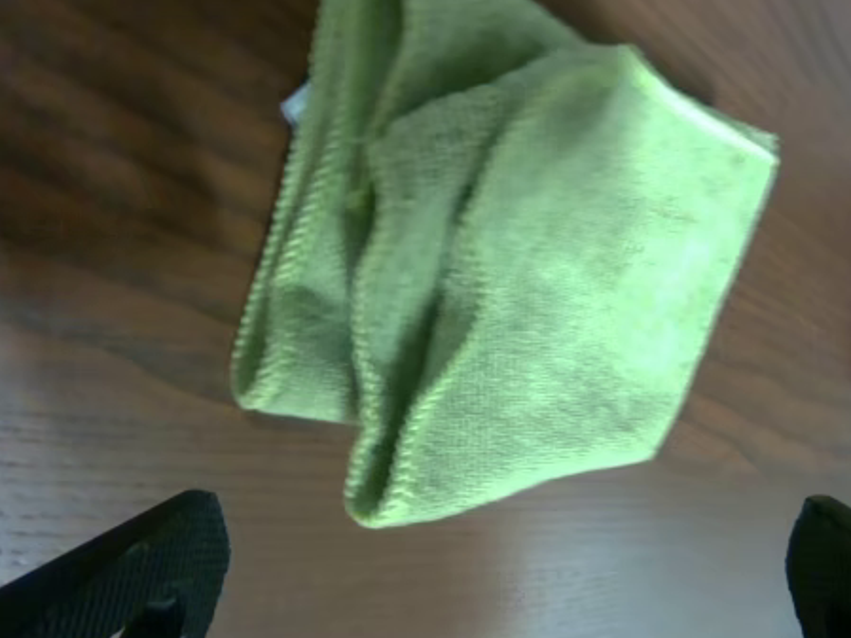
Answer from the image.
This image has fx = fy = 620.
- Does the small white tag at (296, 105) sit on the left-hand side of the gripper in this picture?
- yes
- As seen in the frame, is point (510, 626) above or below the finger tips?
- In the frame, point (510, 626) is below the finger tips.
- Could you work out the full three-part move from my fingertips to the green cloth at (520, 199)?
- 0.005 m to the right, 0.031 m up and 0.072 m forward, relative to the hand.
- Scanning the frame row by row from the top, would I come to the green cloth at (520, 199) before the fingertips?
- Yes.
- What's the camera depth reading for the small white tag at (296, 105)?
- The small white tag at (296, 105) sits about 0.143 m away.
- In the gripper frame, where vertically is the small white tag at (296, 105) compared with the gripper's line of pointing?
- That's 0.052 m up, gripper frame.
